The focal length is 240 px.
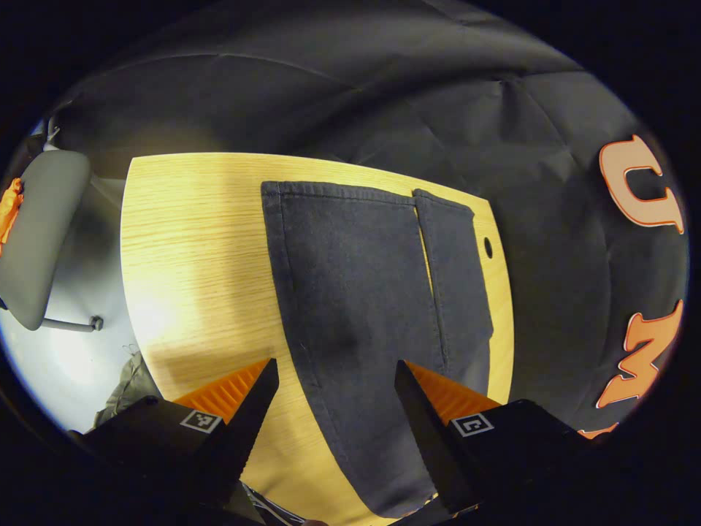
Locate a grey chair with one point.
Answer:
[36,226]

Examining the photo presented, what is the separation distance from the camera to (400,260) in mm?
291

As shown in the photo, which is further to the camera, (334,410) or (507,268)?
(507,268)

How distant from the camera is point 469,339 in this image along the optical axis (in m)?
0.366

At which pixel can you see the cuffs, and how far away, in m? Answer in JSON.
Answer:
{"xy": [339, 192], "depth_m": 0.252}

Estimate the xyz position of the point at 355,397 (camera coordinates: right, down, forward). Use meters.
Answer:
(0.007, 0.157, 0.204)

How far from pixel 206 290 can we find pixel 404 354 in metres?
0.233

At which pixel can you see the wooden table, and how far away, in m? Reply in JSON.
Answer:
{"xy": [193, 234], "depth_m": 0.152}

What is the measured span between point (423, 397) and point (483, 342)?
0.408 metres

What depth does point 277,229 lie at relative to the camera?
0.198m

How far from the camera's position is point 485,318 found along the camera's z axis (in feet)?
1.386

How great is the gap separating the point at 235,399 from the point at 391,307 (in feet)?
0.680

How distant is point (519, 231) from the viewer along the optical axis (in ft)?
1.904

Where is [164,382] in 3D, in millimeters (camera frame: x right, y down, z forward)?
(-137, 100, 109)

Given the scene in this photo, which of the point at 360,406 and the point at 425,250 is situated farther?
the point at 425,250

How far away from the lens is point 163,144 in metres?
0.392

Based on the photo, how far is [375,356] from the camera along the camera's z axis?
9.19 inches

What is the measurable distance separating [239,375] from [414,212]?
320mm

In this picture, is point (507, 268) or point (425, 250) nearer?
point (425, 250)

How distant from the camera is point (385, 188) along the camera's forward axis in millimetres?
307
